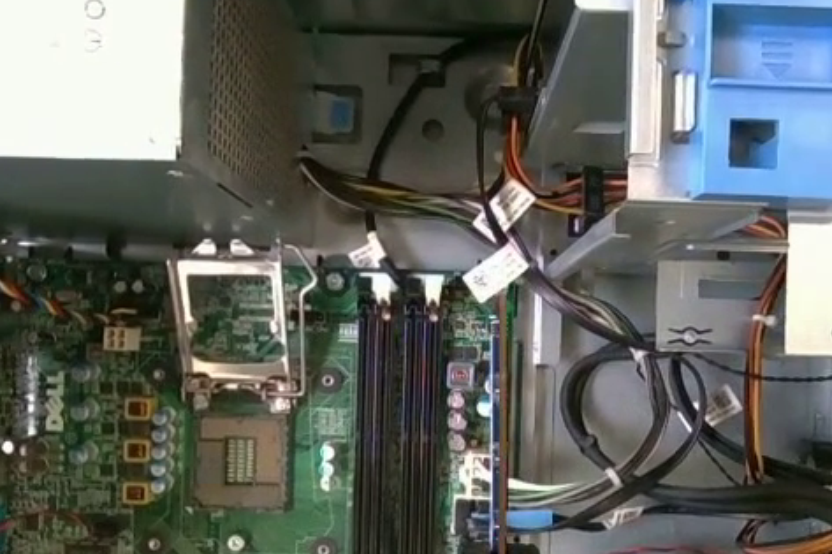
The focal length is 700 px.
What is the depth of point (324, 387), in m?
0.31
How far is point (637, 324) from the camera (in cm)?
31.8
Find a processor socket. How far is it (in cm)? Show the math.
Position in the image: (250, 451)
Opposite edges: (240, 507), (243, 417)
Size in the image = √((243 - 240)² + (507 - 417)²) = 90 px
Physical size ≈ 4.0 cm
Distance = focal length · physical size / size in the image = 700 · 4.0 / 90 = 31.1 cm
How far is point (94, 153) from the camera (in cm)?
16.3
